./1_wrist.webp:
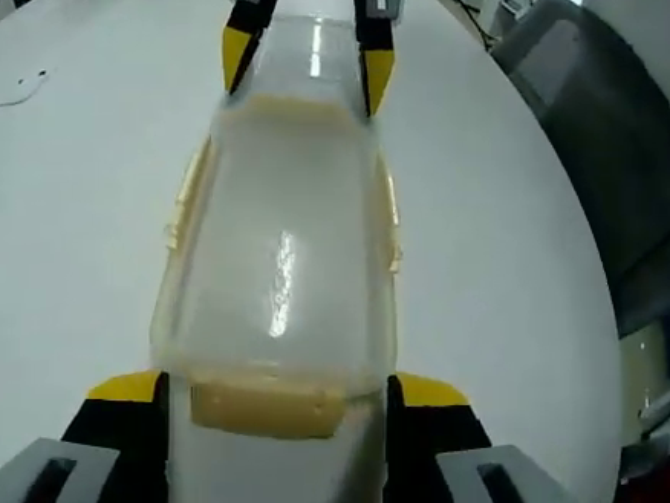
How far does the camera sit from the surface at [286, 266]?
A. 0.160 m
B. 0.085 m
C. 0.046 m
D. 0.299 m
A
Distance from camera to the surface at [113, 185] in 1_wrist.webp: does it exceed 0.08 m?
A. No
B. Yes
B
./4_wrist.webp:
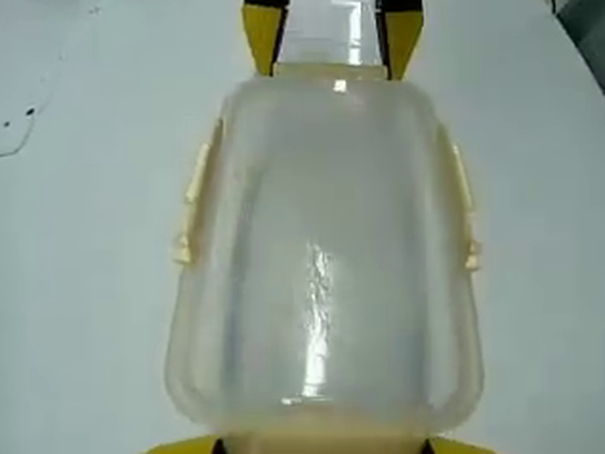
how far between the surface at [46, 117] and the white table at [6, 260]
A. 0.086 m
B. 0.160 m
B
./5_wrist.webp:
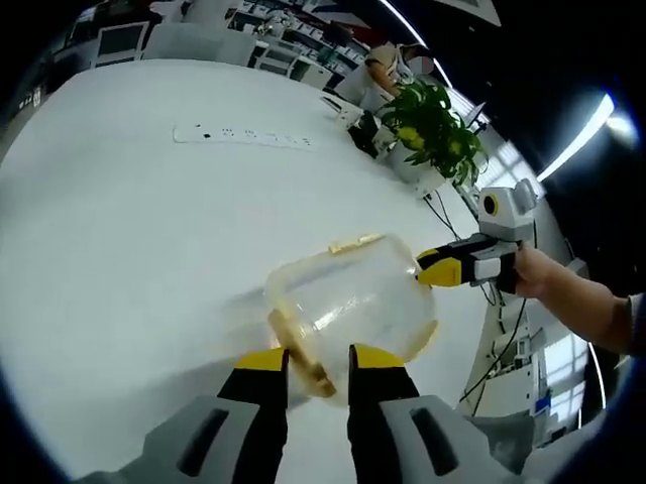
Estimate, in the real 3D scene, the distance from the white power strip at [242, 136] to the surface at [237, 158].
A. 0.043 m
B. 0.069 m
B
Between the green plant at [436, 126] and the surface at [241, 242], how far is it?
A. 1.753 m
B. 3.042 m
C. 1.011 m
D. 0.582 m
D
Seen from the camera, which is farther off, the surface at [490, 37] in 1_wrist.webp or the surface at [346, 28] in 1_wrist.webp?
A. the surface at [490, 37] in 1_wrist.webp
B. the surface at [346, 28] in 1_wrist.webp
A
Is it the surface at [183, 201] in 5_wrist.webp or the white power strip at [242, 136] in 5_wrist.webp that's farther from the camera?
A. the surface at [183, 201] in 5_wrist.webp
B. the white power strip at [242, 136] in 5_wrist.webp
B
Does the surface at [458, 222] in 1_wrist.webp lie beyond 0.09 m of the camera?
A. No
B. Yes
B
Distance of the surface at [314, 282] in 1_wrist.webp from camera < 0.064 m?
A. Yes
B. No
B
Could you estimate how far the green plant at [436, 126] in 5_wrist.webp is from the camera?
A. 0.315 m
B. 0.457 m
B
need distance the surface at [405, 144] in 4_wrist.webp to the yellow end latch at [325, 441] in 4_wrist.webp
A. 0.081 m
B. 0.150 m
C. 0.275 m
B
